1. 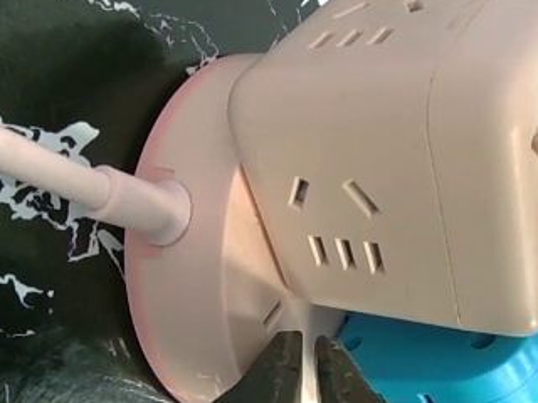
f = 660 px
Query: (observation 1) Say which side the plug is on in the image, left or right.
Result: right
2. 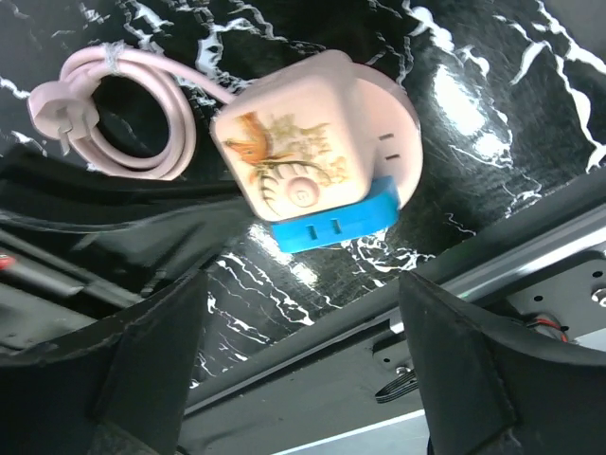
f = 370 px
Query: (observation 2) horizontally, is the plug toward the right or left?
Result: left
